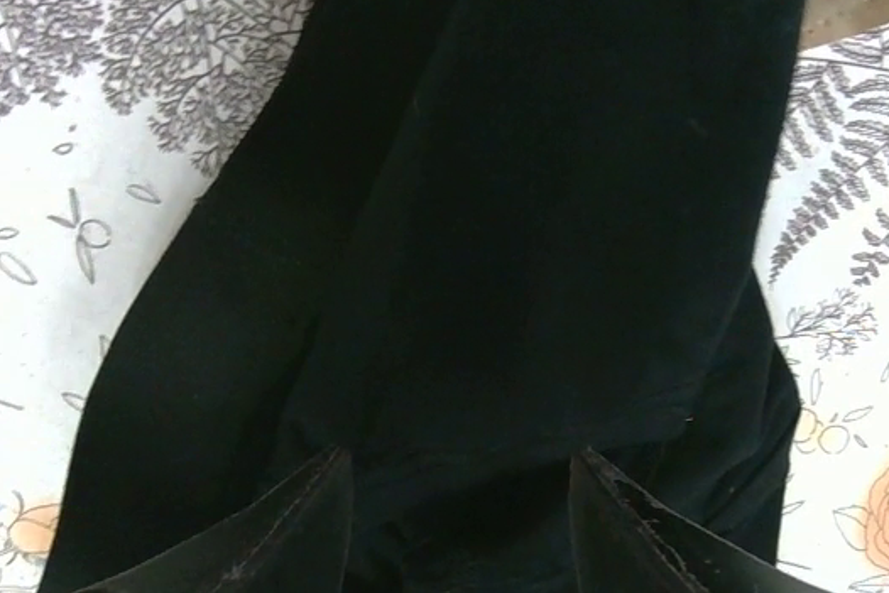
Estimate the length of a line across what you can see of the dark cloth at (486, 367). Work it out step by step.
Actual span: about 16.4 cm
Edge pixels: (108, 357), (787, 375)
Span in pixels = sqrt((787 - 108)^2 + (375 - 357)^2) = 679 px
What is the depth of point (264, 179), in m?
0.163
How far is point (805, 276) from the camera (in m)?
0.181
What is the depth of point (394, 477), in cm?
16.9
